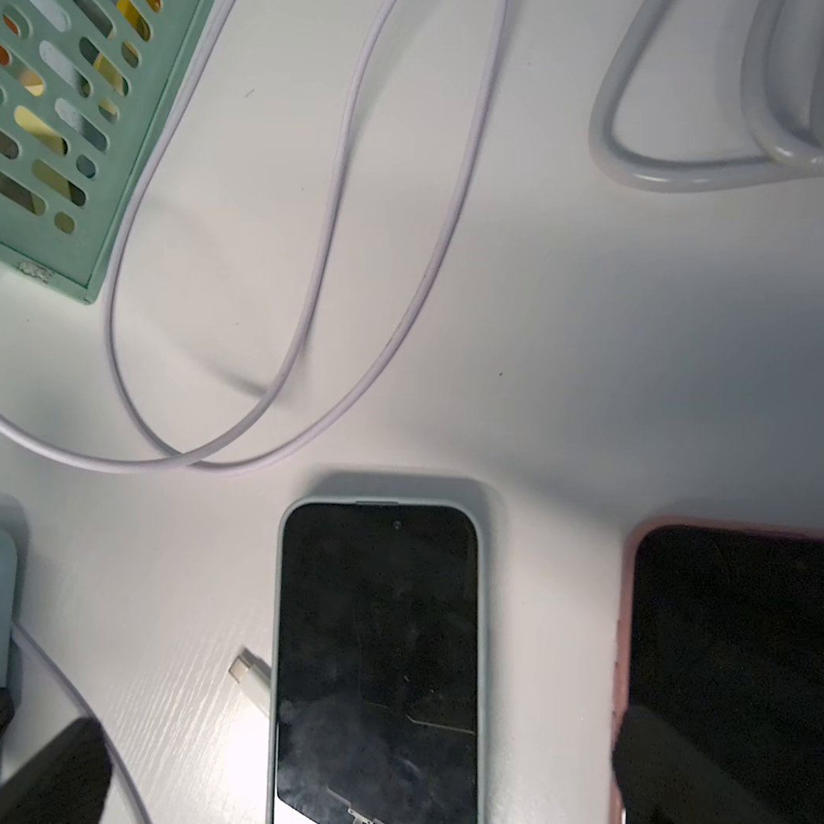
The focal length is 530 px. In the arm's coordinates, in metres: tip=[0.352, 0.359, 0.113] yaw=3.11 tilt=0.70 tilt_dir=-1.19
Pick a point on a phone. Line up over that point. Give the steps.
Phone: pixel (374, 742)
Where the gripper would land: (431, 638)
Error right in the image ≈ -0.020 m
Error up in the image ≈ -0.033 m
Image right, in the arm's axes = (cos(yaw), sin(yaw)) = (cos(3.11), sin(3.11)) = (-1.000, 0.032)
Image up, in the arm's axes = (-sin(yaw), cos(yaw)) = (-0.032, -1.000)
Move = error right × image right + error up × image up = -0.020 × (-1.000, 0.032) + (-0.033) × (-0.032, -1.000) = (0.021, 0.032) m
Target = tip + move = (0.352, 0.359) + (0.021, 0.032) = (0.373, 0.391) m
Distance to move = √(0.021² + 0.032²) = 0.038 m
Lined up already (within 0.02 m)? 0.038 ≥ 0.02, so no
